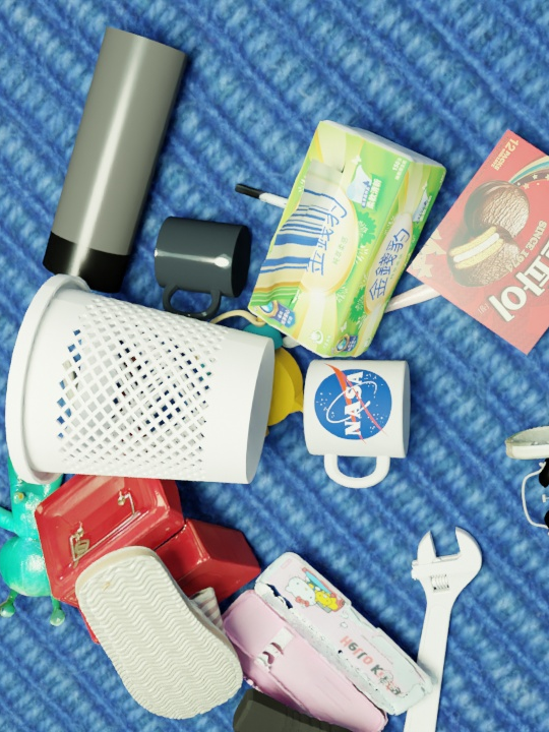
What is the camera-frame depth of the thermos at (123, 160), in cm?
91.7
